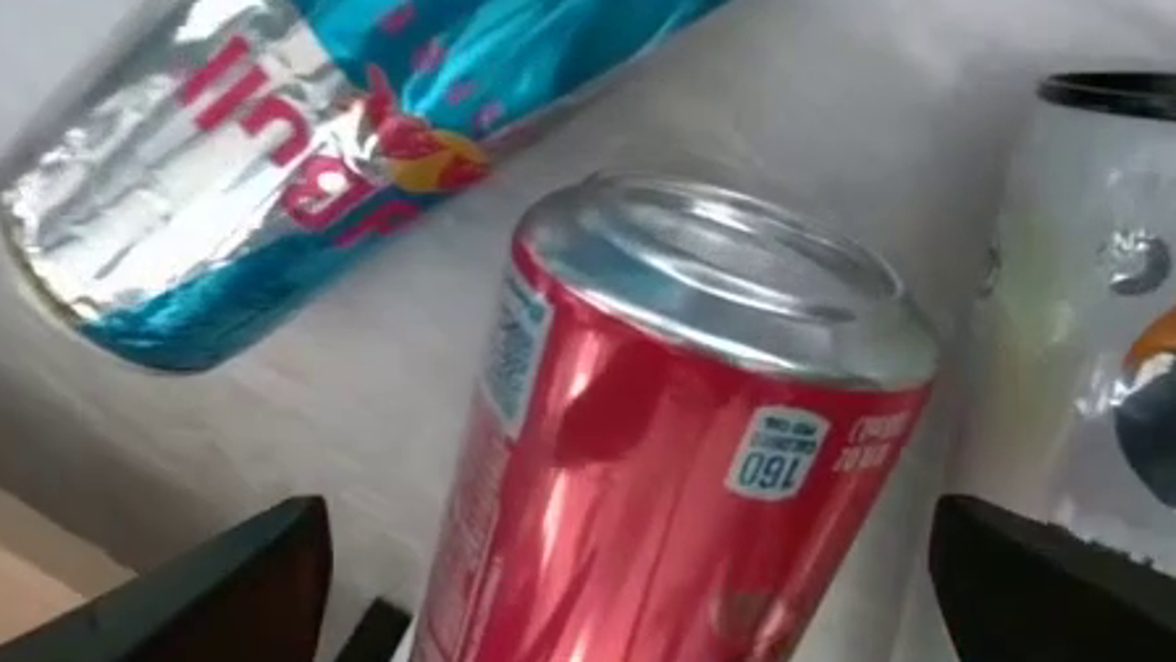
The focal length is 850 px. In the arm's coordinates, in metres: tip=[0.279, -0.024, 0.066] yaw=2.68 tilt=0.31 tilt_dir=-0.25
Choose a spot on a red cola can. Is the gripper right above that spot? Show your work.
Red cola can: pixel (641, 552)
Where the gripper would land: (643, 532)
Error right in the image ≈ 0.000 m
Error up in the image ≈ -0.004 m
Image right, in the arm's axes = (cos(yaw), sin(yaw)) = (cos(2.68), sin(2.68)) = (-0.895, 0.445)
Image up, in the arm's axes = (-sin(yaw), cos(yaw)) = (-0.445, -0.895)
Move = error right × image right + error up × image up = 0.000 × (-0.895, 0.445) + (-0.004) × (-0.445, -0.895) = (0.002, 0.004) m
Target = tip + move = (0.279, -0.024) + (0.002, 0.004) = (0.281, -0.020) m
Distance to move = √(0.002² + 0.004²) = 0.004 m
Lined up (within 0.02 m)? 0.004 < 0.02, so yes
